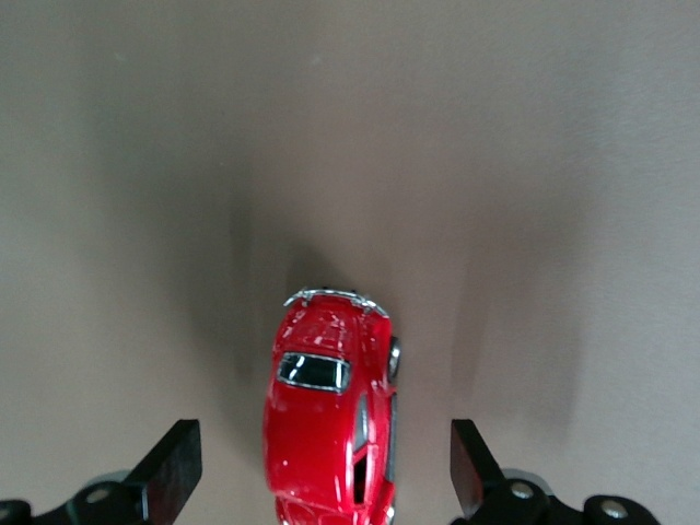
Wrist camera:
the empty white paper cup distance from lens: Not in the image.
